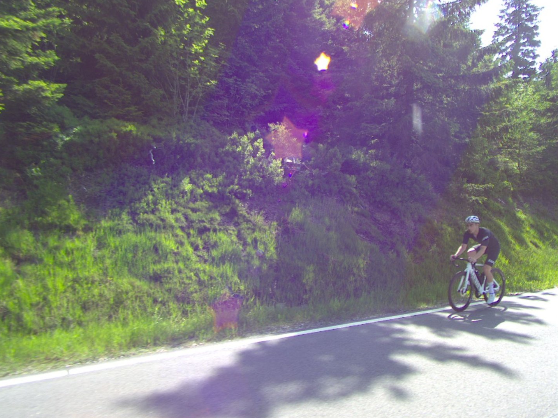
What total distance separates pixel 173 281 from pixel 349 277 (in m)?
3.99

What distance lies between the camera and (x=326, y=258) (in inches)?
348

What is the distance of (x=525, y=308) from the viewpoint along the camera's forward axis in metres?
6.69

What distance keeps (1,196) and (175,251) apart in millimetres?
3376

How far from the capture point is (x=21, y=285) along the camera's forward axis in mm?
5784

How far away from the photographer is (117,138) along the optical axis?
8.68 m

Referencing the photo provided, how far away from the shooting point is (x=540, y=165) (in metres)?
20.6

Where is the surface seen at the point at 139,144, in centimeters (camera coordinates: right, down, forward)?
(-324, -145, 891)

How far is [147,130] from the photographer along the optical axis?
928 cm

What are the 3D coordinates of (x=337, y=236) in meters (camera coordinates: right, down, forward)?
(1.47, 0.67, 9.76)

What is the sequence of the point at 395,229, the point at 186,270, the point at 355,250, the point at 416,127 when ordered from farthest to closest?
the point at 416,127, the point at 395,229, the point at 355,250, the point at 186,270

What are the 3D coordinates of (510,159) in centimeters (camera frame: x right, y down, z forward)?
(1208, -250, 2028)

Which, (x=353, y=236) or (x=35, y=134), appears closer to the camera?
(x=35, y=134)

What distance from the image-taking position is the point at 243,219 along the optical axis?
8931 millimetres

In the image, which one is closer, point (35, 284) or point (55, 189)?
point (35, 284)

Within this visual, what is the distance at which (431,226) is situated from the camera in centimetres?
1228

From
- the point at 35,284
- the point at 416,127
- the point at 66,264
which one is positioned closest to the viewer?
the point at 35,284

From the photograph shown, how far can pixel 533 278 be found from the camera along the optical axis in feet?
33.9

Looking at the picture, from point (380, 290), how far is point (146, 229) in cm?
482

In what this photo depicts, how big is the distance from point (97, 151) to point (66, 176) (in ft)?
3.13

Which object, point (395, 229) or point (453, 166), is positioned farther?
point (453, 166)

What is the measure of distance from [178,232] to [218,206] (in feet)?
4.63

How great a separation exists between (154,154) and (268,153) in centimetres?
371
